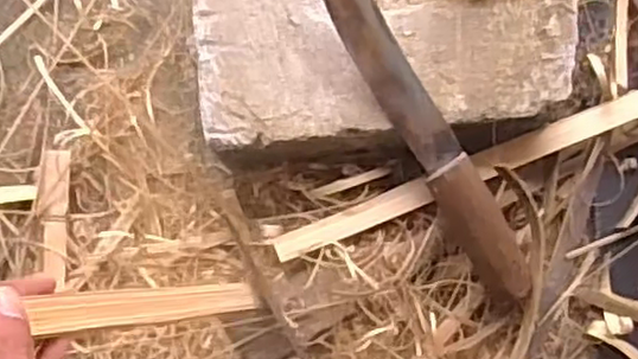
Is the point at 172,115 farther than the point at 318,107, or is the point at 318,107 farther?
the point at 172,115

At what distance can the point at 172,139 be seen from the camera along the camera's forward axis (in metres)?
0.669

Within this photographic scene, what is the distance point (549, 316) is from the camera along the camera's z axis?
0.627 m

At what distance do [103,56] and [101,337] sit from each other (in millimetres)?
231

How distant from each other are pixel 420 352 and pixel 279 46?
261mm

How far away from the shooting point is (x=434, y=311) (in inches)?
24.21

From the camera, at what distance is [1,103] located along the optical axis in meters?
0.671

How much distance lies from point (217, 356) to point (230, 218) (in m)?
0.110

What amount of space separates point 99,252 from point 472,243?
0.971 feet

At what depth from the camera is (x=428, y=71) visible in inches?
22.74

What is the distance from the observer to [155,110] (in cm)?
66.9

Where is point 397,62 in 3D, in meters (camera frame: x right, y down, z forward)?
(0.057, -0.083, 0.558)

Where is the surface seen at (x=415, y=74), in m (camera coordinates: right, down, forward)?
(0.071, -0.076, 0.567)

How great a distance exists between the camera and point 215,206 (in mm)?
651

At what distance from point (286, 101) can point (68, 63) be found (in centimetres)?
20.9

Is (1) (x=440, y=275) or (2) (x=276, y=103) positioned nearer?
(2) (x=276, y=103)

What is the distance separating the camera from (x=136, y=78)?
0.671 metres

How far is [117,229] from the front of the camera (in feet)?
2.103

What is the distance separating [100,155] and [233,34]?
15.6 centimetres

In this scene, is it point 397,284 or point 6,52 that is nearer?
point 397,284

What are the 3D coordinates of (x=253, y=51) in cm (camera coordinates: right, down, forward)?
(-4.7, -9.3, 58.2)
